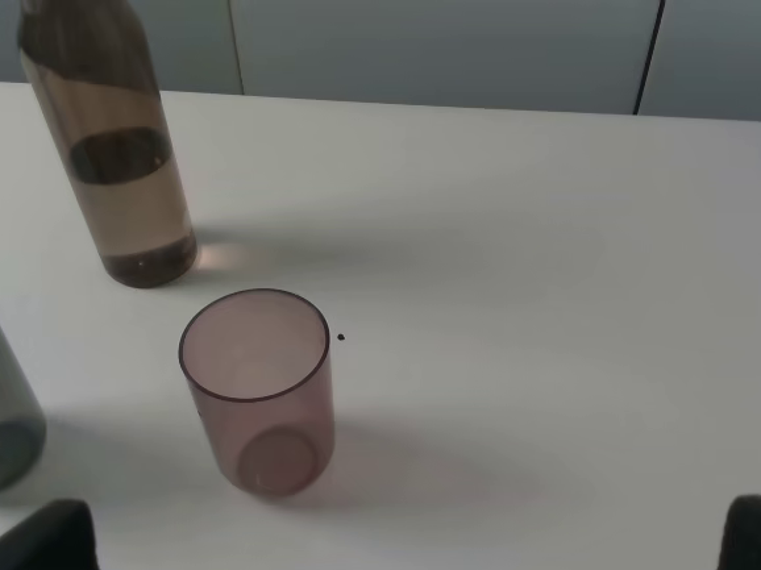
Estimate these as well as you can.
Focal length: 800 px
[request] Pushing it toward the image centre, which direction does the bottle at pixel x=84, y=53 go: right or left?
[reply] right
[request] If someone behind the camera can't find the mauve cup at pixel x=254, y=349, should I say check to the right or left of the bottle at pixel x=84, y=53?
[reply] right
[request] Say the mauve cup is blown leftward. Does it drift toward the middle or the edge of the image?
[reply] the edge
